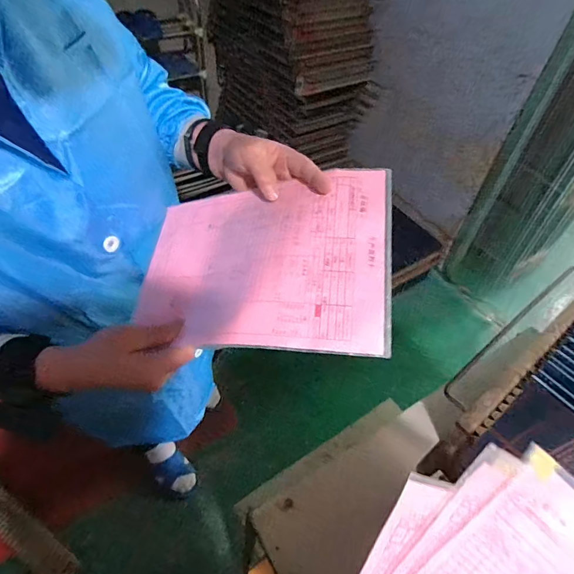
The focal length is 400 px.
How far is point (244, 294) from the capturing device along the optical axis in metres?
0.416

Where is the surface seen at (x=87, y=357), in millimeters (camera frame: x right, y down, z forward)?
(-202, 72, 403)

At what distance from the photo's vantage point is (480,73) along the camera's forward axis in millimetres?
1394

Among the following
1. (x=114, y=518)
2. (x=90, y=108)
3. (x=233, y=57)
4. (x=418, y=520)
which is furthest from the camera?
(x=233, y=57)

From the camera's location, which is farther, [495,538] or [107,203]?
[107,203]

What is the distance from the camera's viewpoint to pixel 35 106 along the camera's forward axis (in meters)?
0.372

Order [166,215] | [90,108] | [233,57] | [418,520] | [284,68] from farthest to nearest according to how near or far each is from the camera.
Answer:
[233,57], [284,68], [166,215], [90,108], [418,520]

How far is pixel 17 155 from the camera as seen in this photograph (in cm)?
36.9

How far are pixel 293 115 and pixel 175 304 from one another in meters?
1.492

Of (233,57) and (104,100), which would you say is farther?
(233,57)

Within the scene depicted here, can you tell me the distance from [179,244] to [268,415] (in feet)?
3.140

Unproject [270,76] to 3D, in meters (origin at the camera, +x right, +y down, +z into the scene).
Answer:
(-0.071, -0.901, 1.700)

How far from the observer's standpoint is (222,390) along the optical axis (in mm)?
1390

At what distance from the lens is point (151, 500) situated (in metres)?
1.199

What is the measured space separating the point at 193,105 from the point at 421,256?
127.3 centimetres

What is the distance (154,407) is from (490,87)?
1.470 m

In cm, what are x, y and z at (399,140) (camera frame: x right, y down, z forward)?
(51.7, -67.0, 182.1)

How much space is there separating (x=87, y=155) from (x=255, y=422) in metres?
1.066

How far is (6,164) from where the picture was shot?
0.365 meters

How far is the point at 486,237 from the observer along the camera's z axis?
1585mm

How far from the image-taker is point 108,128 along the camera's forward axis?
0.442 meters

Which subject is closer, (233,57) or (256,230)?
(256,230)

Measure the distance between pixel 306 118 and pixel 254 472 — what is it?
4.706 ft
